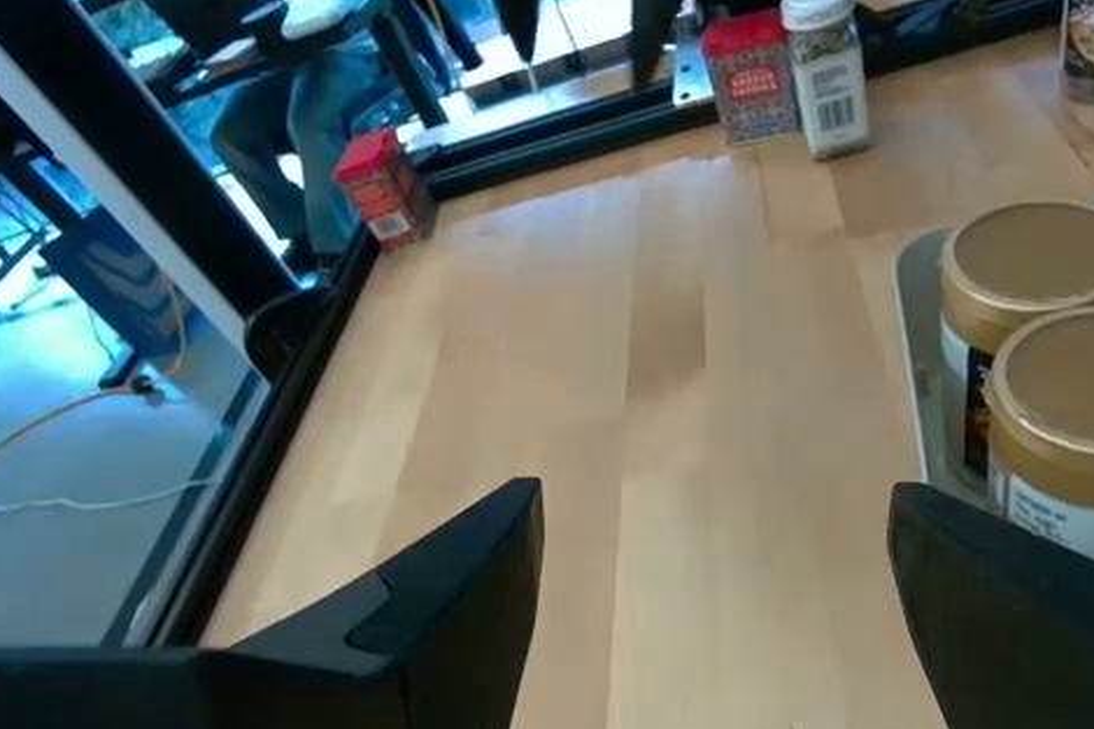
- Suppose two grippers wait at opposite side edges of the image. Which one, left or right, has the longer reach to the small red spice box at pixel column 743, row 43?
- left
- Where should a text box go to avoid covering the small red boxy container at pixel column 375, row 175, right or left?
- right
